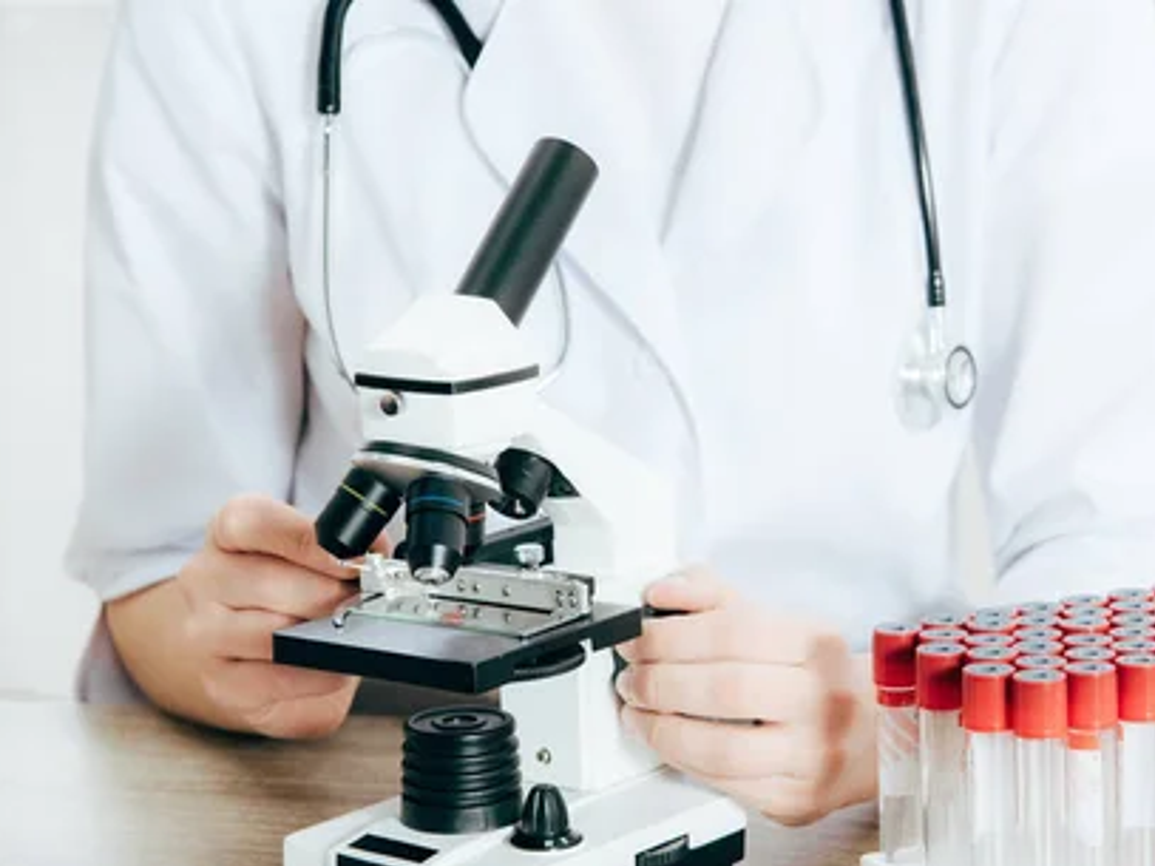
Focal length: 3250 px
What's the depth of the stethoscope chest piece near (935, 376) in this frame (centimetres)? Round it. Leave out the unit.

149

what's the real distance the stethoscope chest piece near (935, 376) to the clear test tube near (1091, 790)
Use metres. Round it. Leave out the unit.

0.41

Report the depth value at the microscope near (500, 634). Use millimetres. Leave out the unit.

1163

